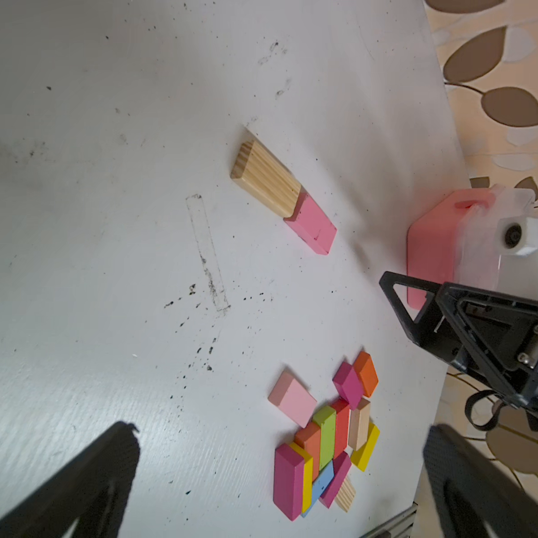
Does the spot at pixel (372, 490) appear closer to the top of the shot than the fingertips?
No.

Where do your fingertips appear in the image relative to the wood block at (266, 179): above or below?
Below.

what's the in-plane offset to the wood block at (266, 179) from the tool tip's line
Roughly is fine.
Left: 13 mm, then up: 42 mm.

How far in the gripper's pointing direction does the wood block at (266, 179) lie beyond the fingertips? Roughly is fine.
171 mm.

